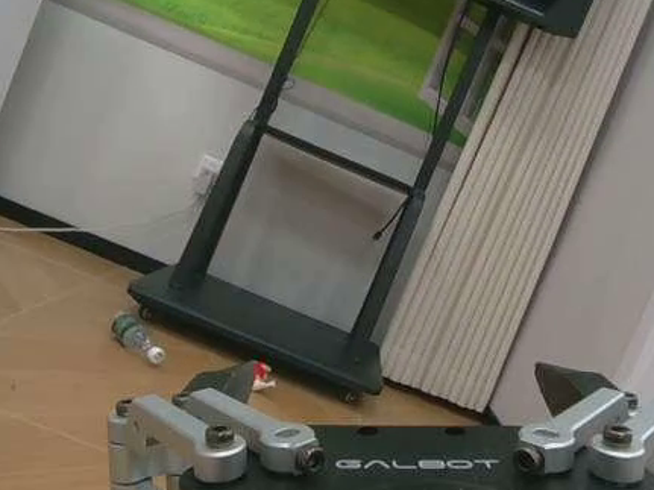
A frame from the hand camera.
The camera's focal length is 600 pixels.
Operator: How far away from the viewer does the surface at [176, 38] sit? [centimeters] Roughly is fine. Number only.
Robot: 189
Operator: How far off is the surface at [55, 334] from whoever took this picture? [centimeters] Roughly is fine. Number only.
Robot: 129
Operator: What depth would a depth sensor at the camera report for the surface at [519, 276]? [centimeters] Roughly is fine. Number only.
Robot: 179
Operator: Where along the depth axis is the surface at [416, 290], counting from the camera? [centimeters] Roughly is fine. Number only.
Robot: 180
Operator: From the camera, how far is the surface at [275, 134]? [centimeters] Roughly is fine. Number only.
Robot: 162
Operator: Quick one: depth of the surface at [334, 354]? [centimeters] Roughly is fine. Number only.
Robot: 163
